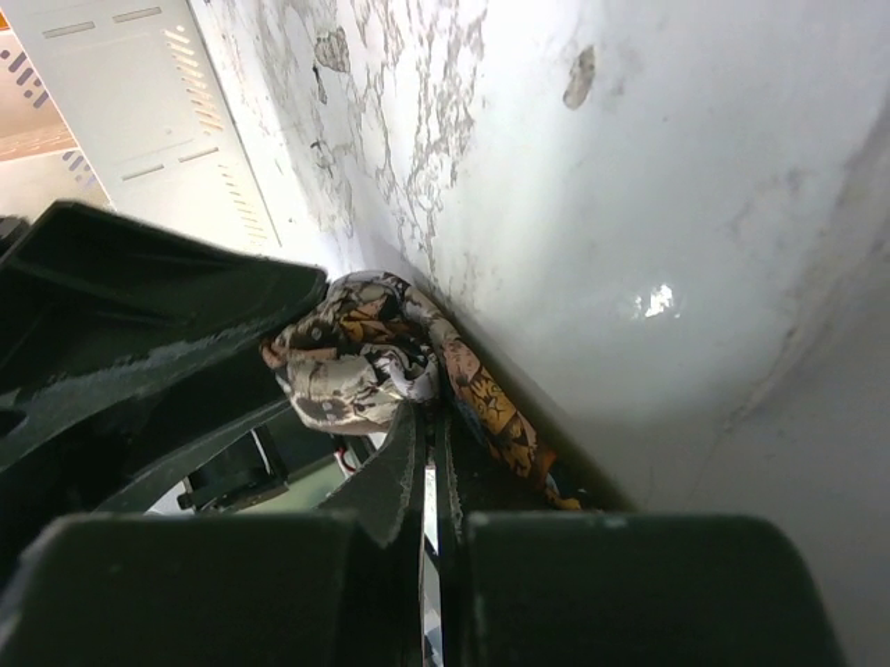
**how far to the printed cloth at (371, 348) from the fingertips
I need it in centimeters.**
It's 2.9 centimetres.

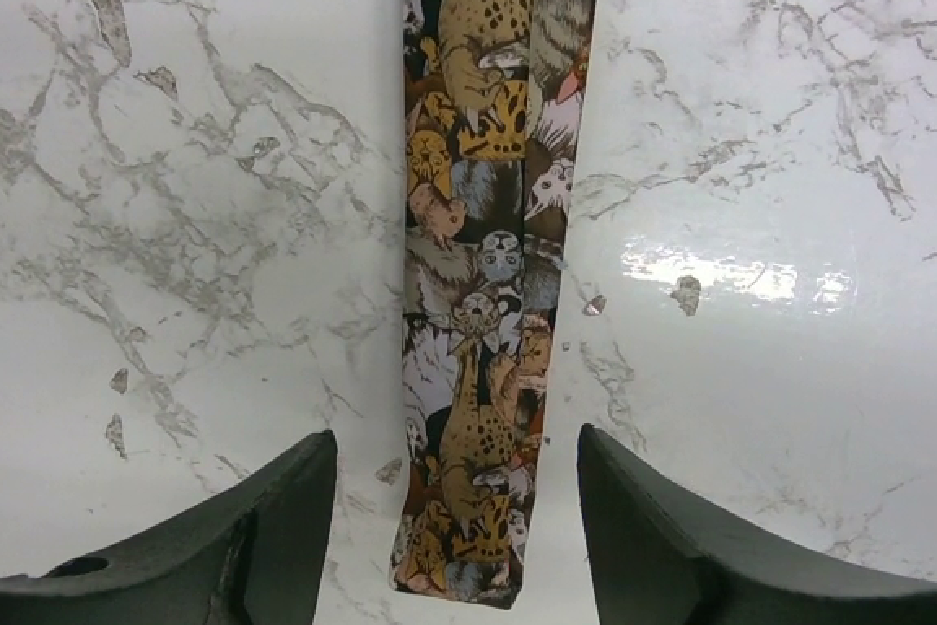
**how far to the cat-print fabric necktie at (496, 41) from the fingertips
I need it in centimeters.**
It's 9.3 centimetres.

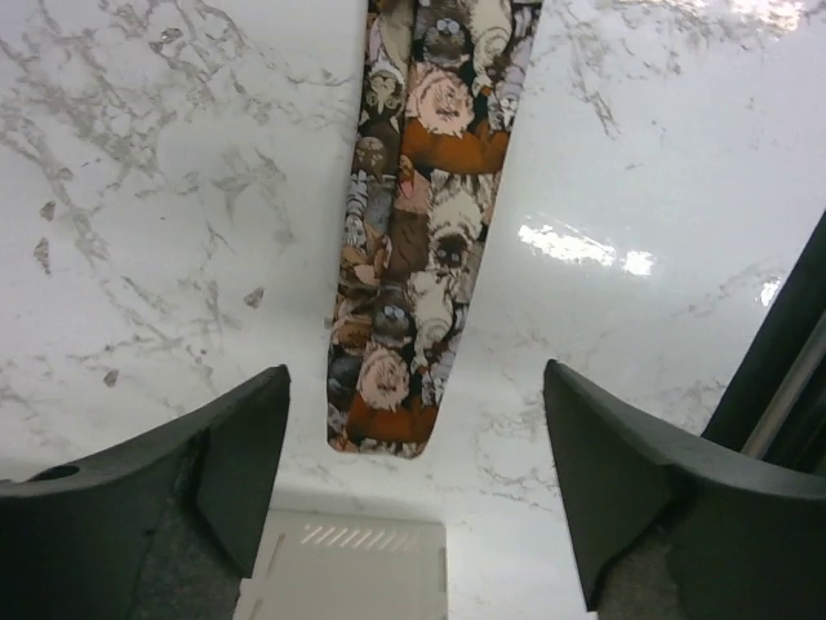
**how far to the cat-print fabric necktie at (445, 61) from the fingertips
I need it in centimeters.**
It's 10.9 centimetres.

